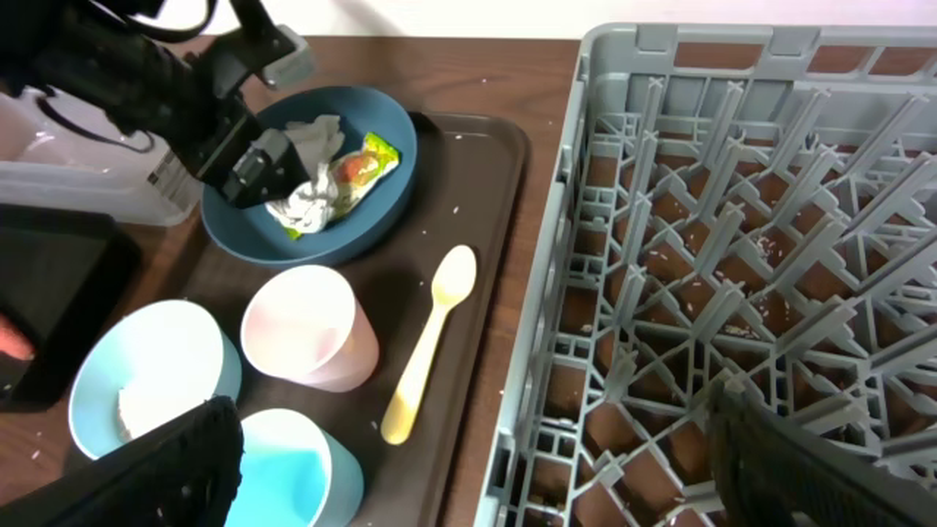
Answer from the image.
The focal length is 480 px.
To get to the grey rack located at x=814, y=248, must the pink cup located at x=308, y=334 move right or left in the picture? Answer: right
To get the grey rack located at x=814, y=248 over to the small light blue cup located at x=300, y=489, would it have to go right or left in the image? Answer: left
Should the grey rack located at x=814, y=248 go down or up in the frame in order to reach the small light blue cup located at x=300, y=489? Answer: down
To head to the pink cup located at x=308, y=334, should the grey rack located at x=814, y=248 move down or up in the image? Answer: down
